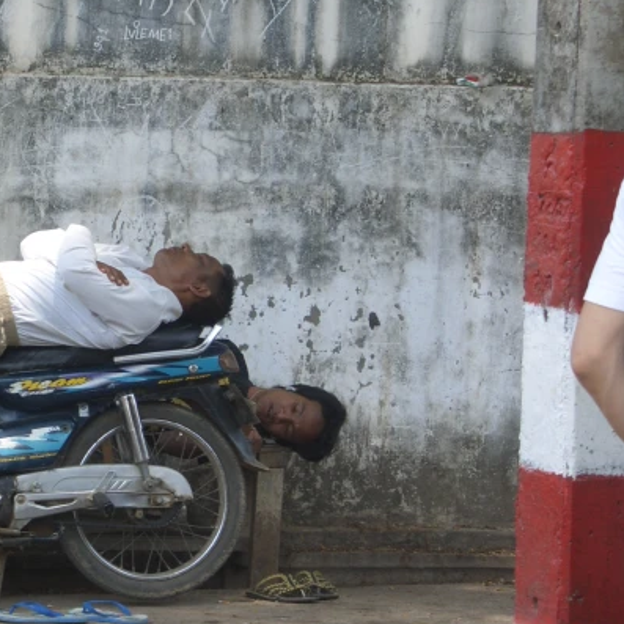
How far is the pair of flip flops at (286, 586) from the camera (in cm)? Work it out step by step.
Edge pixels: (246, 592), (336, 588)
Real span ≈ 33.7 cm
Span in pixels = √((336 − 246)² + (592 − 588)²) = 90 px
Focal length ≈ 3380 px
Distance = focal length × real span ÷ span in pixels = 3380 × 33.7 ÷ 90 = 1265.6 cm
